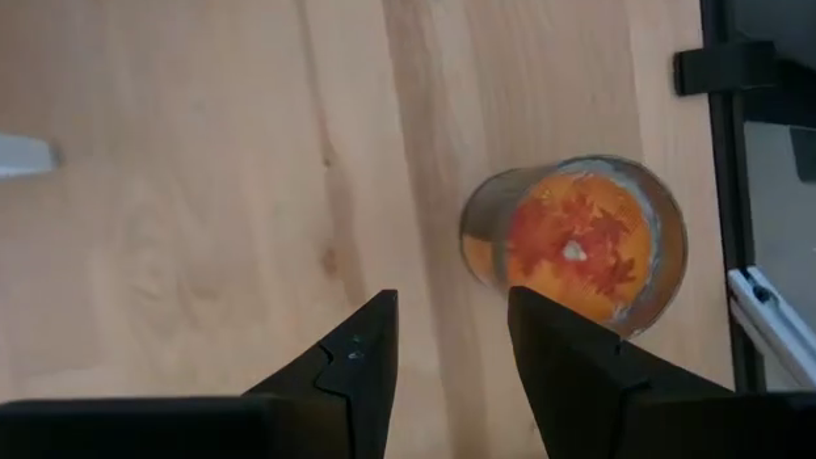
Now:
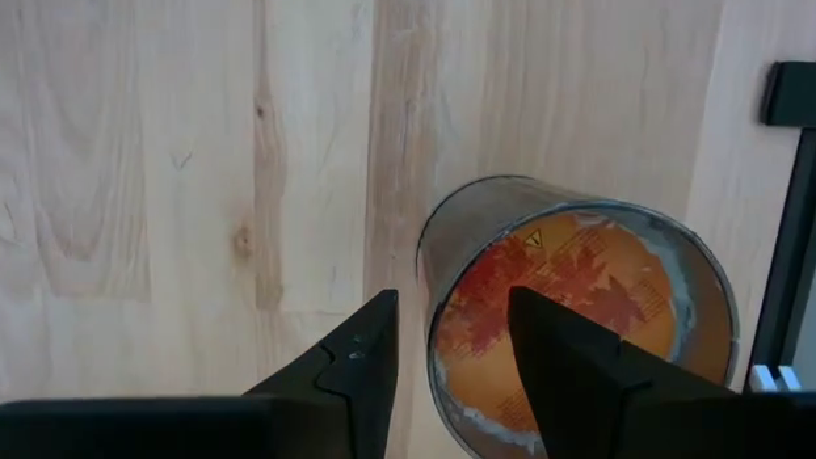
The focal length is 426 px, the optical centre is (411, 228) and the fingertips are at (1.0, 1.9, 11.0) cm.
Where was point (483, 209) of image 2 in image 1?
[503, 193]
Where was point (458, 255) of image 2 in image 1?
[496, 225]
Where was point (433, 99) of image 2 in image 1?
[448, 128]
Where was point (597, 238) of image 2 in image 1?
[584, 184]
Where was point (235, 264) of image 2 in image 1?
[327, 278]
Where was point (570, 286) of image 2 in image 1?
[576, 220]
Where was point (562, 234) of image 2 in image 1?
[562, 187]
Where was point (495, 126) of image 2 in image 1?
[495, 137]
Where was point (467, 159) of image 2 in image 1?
[480, 164]
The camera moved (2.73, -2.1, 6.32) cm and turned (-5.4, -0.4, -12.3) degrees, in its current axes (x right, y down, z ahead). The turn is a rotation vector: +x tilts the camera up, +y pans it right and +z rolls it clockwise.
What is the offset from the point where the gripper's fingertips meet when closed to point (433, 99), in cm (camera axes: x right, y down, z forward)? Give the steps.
Same point in image 1: (448, 128)
Lens distortion: small
With the camera's turn undone = (448, 128) rotated by (5.4, 0.4, 12.3) degrees = (477, 96)
Disparity in x = 477 - 433 = 44 px
Pixels from centre = 477 - 411 = 66 px
Depth = (focal length × move right - pixels from centre × move ahead) / disparity = (426 × 2.73 - 66 × 6.32) / 44 = (1162.98 - 417.12) / 44 = 745.86 / 44 = 17.0 cm
Right of the camera = (x - centre x) × depth / focal length = (433 - 411) × 17.0 / 426 = 0.9 cm
Down from the camera = (y - centre y) × depth / focal length = (99 - 228) × 17.0 / 426 = -5.1 cm
Offset = (right, down, depth) - fingertips = (0.9, -5.1, 17.0) - (1.0, 1.9, 11.0) = (-0.1, -7.0, 6.0) cm
Between the fingers? no
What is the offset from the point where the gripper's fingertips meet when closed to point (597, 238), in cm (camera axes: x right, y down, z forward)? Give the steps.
Same point in image 1: (584, 184)
Lens distortion: small
With the camera's turn undone = (584, 184) rotated by (5.4, 0.4, 12.3) degrees = (599, 182)
Disparity in y = 182 - 238 = -56 px
Pixels from centre = 182 - 228 = -46 px
Depth = (focal length × move down - pixels from centre × move ahead) / disparity = (426 × (-2.1) - (-46) × 6.32) / (-56) = (-894.6 - (-290.72)) / (-56) = -603.88 / (-56) = 10.8 cm
Right of the camera = (x - centre x) × depth / focal length = (597 - 411) × 10.8 / 426 = 4.7 cm
Down from the camera = (y - centre y) × depth / focal length = (238 - 228) × 10.8 / 426 = 0.3 cm
Offset = (right, down, depth) - fingertips = (4.7, 0.3, 10.8) - (1.0, 1.9, 11.0) = (3.7, -1.6, -0.2) cm
Between the fingers? maybe
